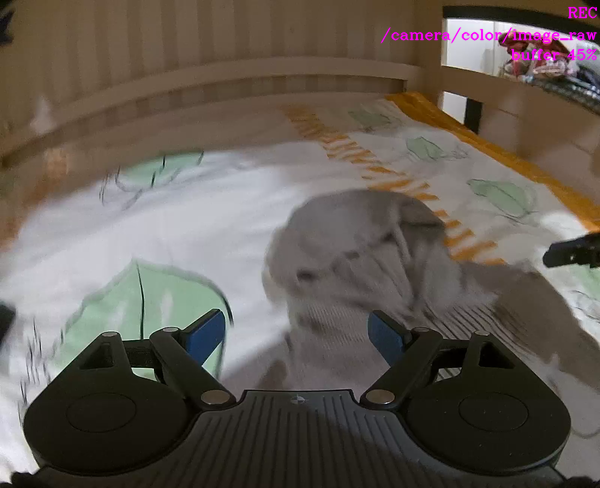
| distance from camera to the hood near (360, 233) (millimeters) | 329 |
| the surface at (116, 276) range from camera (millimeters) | 316 |
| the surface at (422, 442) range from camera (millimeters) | 43 |
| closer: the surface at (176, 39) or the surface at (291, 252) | surface at (291, 252) |
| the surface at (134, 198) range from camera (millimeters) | 458 |
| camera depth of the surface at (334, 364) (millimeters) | 207 |
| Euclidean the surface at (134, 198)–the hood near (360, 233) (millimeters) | 415 |
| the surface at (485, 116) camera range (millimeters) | 681 |
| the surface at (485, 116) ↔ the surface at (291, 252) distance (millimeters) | 865 |
